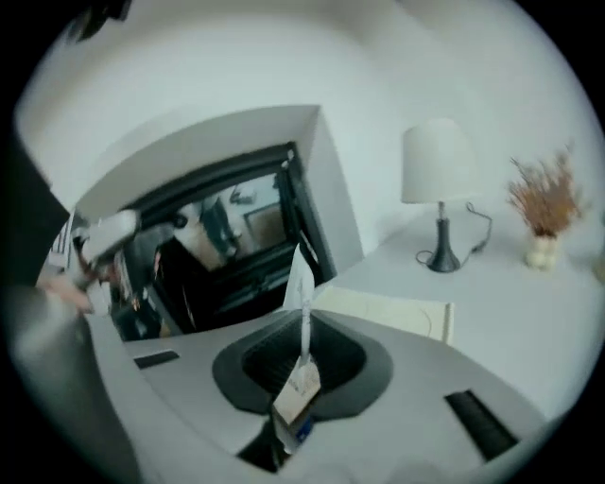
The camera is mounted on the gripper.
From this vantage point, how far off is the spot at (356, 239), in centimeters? Roughly 54.7cm
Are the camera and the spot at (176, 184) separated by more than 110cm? No
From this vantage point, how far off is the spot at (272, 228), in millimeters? Roughly 1396mm
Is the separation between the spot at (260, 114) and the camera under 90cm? Yes
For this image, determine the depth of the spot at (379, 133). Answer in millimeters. Roughly 514mm
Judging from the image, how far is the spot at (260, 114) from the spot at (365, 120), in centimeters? Roughly 43.2cm
